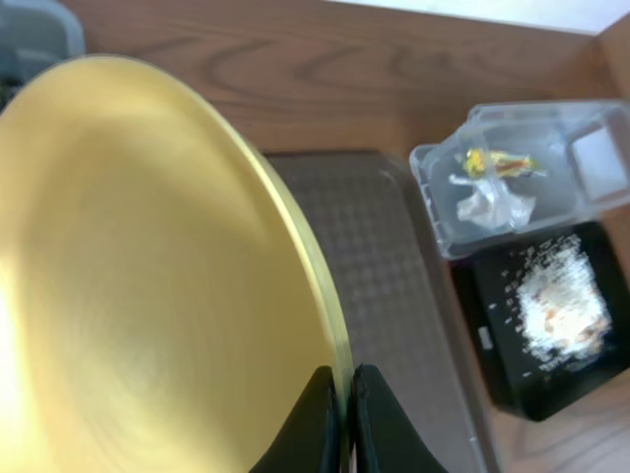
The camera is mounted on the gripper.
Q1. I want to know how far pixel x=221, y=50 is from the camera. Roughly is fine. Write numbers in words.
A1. four hundred thirty-three millimetres

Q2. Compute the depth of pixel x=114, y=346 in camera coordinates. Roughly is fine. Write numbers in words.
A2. one hundred fifty-four millimetres

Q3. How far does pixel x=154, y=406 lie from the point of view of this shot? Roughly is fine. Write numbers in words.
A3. one hundred forty-six millimetres

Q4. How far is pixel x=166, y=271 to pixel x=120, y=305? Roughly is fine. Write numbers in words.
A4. twenty-six millimetres

